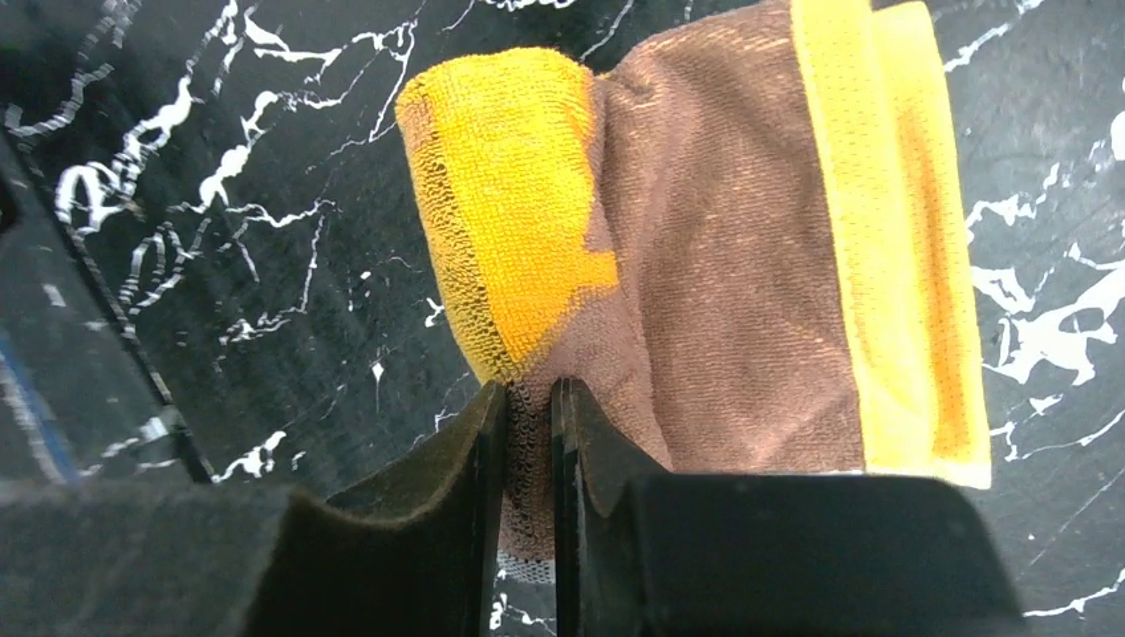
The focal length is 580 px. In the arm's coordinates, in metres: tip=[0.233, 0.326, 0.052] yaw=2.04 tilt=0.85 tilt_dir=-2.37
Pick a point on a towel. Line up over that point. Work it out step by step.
Towel: pixel (689, 209)
Spot straight below the gripper: (531, 390)
Offset right in the picture ≈ 0.037 m
Offset up in the picture ≈ 0.047 m
Picture right, in the arm's axes = (cos(yaw), sin(yaw)) = (cos(2.04), sin(2.04)) = (-0.452, 0.892)
Picture up, in the arm's axes = (-sin(yaw), cos(yaw)) = (-0.892, -0.452)
Move = offset right × picture right + offset up × picture up = 0.037 × (-0.452, 0.892) + 0.047 × (-0.892, -0.452) = (-0.059, 0.012) m
Target = tip + move = (0.233, 0.326) + (-0.059, 0.012) = (0.174, 0.338) m
Length of the move = √((-0.059)² + 0.012²) = 0.060 m
Already lined up (within 0.02 m)? 0.060 ≥ 0.02, so no
